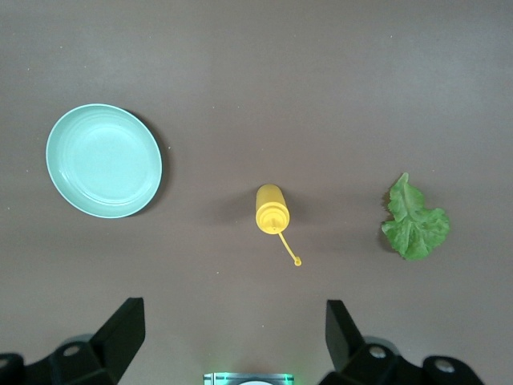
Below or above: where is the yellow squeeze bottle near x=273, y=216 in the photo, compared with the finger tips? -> In the photo, the yellow squeeze bottle near x=273, y=216 is above the finger tips.
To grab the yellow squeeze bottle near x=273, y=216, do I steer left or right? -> Easy: right.
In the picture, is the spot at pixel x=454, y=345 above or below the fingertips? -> In the picture, the spot at pixel x=454, y=345 is below the fingertips.
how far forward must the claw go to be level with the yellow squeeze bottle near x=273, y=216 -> Approx. 26.3 centimetres.
